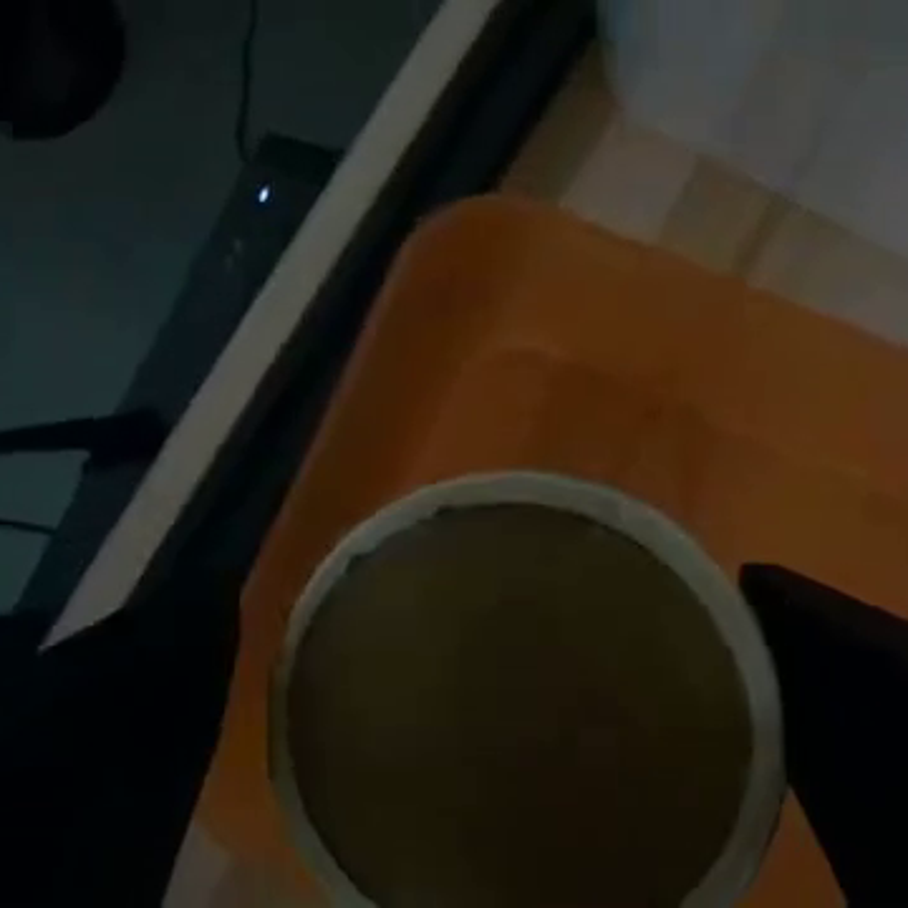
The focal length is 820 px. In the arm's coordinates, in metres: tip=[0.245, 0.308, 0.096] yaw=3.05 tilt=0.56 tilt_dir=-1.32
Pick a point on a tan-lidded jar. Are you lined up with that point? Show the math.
Tan-lidded jar: at (510, 694)
Spot straight below the gripper: (497, 604)
Error right in the picture ≈ 0.003 m
Error up in the picture ≈ -0.010 m
Picture right, in the arm's axes = (cos(yaw), sin(yaw)) = (cos(3.05), sin(3.05)) = (-0.996, 0.091)
Picture up, in the arm's axes = (-sin(yaw), cos(yaw)) = (-0.091, -0.996)
Move = error right × picture right + error up × picture up = 0.003 × (-0.996, 0.091) + (-0.010) × (-0.091, -0.996) = (-0.002, 0.010) m
Target = tip + move = (0.245, 0.308) + (-0.002, 0.010) = (0.243, 0.318) m
Distance to move = √((-0.002)² + 0.010²) = 0.010 m
Lined up (within 0.02 m)? 0.010 < 0.02, so yes
